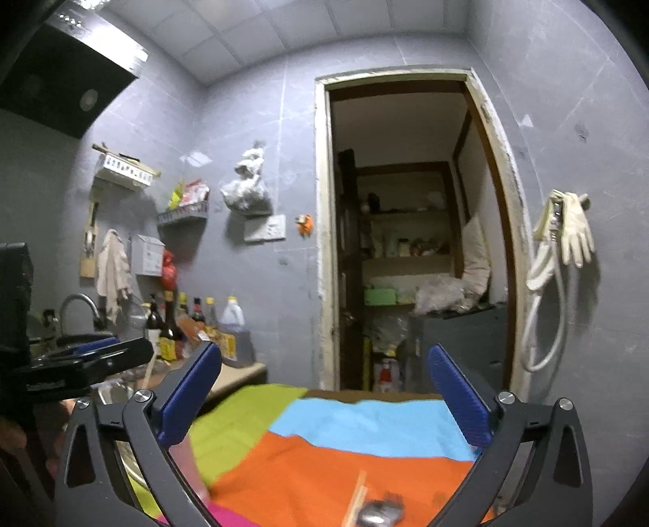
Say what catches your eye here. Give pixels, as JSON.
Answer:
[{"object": "spoon", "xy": [379, 513]}]

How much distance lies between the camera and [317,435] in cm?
37.1

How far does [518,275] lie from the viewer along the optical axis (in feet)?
2.23

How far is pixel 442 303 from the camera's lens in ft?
3.82

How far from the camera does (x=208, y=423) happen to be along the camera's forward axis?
384 millimetres

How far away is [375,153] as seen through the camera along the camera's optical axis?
6.613 ft

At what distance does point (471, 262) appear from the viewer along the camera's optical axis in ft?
4.93

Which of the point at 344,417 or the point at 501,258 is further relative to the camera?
the point at 501,258

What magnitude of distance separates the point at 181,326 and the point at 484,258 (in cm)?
162.8

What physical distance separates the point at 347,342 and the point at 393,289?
24.87 inches

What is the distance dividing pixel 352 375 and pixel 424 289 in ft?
2.35

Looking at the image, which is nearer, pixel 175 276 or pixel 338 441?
pixel 338 441

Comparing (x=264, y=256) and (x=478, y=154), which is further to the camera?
(x=478, y=154)

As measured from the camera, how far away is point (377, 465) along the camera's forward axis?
0.28 m

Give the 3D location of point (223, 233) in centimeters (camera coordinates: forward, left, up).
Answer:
(97.3, 41.0, 15.6)

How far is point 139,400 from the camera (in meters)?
0.06

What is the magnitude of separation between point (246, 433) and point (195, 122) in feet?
4.95

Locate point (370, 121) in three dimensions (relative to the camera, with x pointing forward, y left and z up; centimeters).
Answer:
(160.4, -36.3, 111.9)
